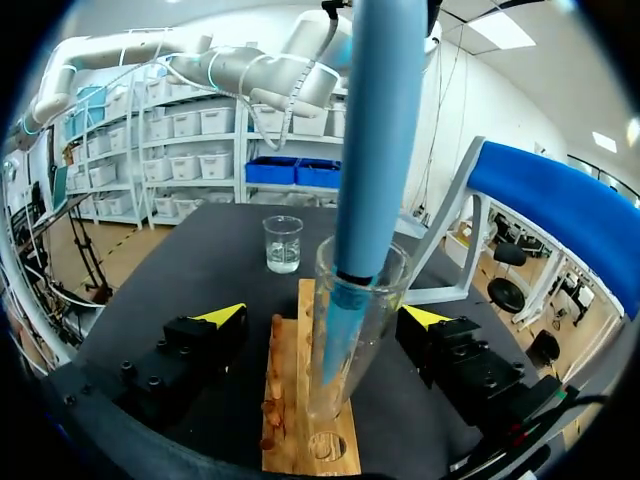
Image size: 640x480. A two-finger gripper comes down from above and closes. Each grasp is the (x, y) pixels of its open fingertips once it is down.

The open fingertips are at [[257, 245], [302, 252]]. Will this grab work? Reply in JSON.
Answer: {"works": true}

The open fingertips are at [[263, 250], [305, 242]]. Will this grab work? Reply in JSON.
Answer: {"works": true}

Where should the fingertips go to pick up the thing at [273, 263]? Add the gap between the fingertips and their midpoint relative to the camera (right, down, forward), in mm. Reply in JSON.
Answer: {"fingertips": [[263, 251], [307, 244]], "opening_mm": 75, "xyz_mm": [-62, 22, 336]}

